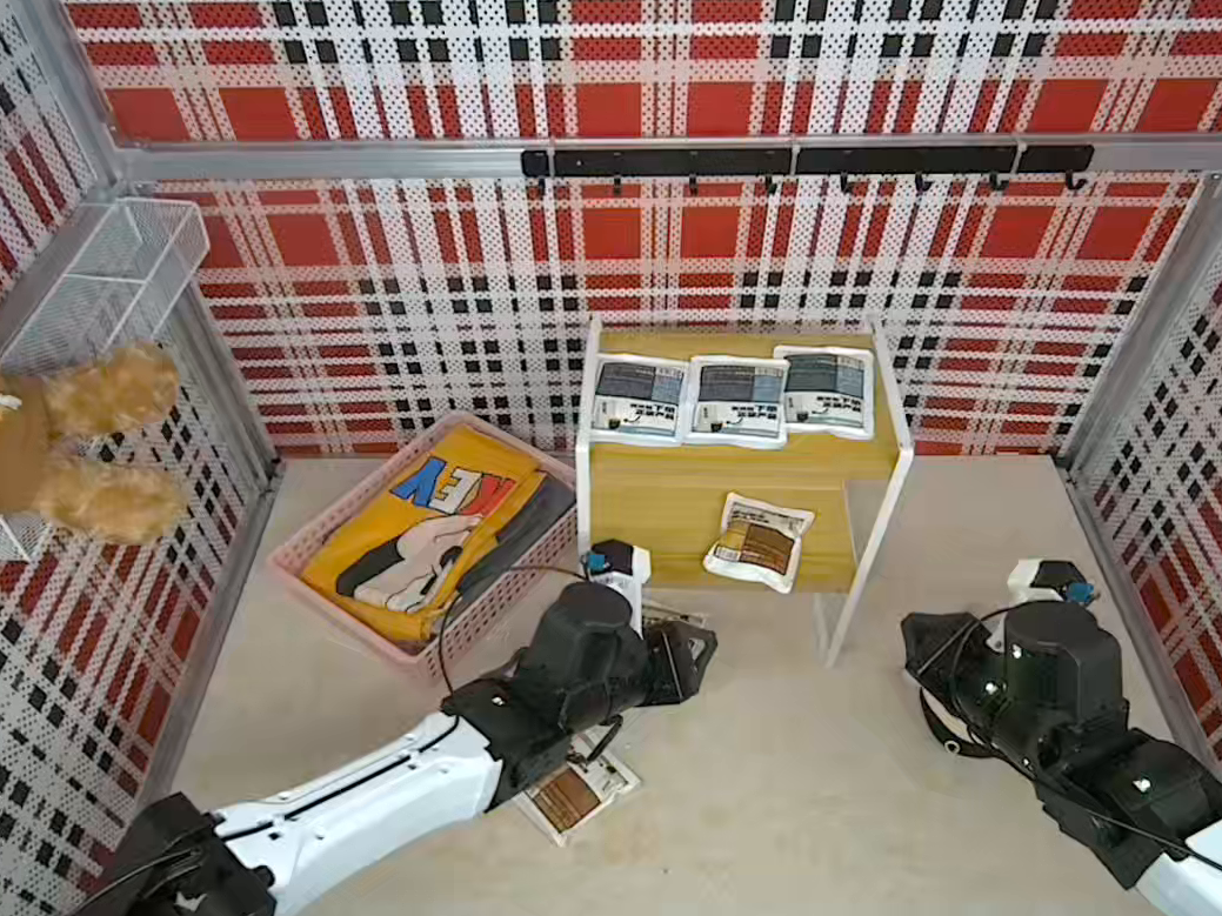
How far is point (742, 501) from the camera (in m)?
0.964
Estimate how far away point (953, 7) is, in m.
0.824
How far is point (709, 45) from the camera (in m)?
0.848
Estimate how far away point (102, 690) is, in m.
0.912
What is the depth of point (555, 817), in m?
0.882
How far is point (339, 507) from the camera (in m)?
1.086
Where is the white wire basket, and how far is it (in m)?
(122, 268), 0.900 m
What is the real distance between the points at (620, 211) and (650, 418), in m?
0.328
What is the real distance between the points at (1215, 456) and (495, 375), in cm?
89.7
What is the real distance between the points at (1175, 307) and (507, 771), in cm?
97.1
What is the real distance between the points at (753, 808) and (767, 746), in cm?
7.7
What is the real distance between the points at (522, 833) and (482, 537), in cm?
34.6
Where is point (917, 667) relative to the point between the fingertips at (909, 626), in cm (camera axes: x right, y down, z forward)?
-2.9, 2.1, -11.0
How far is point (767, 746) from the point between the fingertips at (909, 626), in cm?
26.7
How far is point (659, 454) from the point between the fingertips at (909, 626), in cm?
27.3
